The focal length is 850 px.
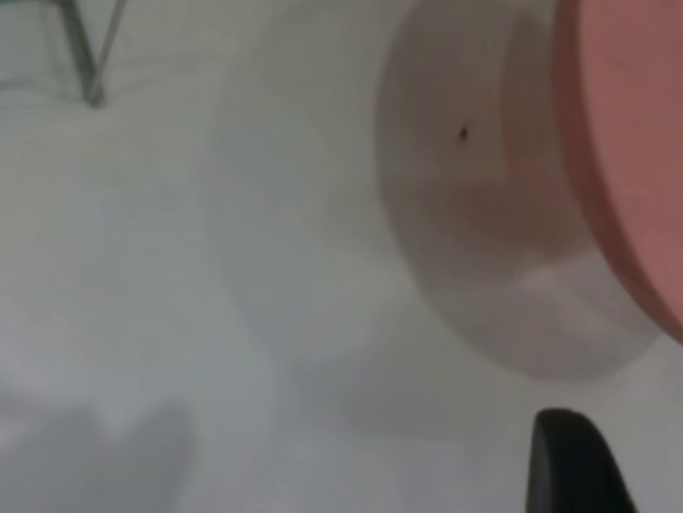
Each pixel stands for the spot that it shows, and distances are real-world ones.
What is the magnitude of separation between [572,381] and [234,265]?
17.7cm

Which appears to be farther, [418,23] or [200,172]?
[418,23]

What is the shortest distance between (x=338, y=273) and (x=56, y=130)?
119 mm

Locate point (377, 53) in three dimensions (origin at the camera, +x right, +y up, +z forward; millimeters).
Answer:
(16, 88, 375)

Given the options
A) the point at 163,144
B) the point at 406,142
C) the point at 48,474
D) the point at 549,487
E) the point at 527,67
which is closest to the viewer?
the point at 549,487

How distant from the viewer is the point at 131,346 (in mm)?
303

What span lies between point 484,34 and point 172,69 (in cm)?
15.7

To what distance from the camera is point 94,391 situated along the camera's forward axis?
0.965ft

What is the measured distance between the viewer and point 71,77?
308 mm

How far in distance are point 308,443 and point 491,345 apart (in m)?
0.100

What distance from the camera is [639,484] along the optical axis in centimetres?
41.5

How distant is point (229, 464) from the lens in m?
0.313

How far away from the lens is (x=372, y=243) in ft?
1.177

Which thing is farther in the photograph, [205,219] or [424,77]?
[424,77]

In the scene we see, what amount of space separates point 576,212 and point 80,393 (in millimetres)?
251

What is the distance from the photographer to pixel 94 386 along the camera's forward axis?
0.965 ft

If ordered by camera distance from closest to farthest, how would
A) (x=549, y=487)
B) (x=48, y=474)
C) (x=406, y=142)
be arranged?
(x=549, y=487)
(x=48, y=474)
(x=406, y=142)

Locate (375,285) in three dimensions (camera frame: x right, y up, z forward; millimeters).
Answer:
(14, -12, 356)

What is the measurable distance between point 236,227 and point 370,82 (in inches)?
3.65

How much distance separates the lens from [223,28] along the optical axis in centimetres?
34.0

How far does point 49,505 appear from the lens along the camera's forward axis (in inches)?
11.08

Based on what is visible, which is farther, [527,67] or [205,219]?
[527,67]

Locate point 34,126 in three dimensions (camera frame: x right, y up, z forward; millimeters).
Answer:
(-105, 45, 299)
